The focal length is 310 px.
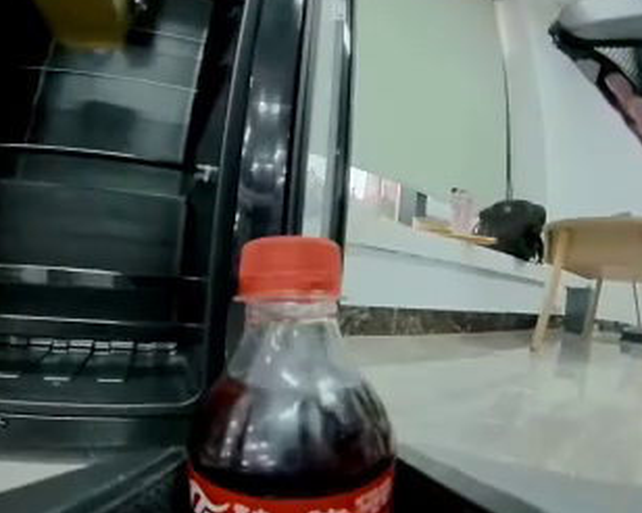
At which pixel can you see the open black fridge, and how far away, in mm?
(46, 188), 312 mm

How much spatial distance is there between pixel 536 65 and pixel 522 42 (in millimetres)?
263

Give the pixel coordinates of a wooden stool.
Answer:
(605,228)

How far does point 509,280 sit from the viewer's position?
60.26 inches

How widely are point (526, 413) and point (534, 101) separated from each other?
92.70 inches

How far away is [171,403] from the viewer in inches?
8.65

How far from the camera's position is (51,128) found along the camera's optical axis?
41.0 cm

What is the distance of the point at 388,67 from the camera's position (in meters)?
1.44

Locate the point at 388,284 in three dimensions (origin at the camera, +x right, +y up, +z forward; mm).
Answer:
(230, -93, 1056)

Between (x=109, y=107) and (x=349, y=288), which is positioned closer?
(x=109, y=107)

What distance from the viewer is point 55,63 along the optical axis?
1.323 feet

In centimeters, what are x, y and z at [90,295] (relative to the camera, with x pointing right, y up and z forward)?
(-31.6, -4.6, 36.4)

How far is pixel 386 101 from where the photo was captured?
4.657ft

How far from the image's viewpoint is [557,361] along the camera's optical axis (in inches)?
33.37

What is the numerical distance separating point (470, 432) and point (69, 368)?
0.48 m

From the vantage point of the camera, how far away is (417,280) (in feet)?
3.71

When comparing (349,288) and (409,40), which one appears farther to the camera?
(409,40)

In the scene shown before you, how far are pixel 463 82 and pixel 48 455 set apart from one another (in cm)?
232.3

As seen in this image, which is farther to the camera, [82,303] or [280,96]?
[82,303]
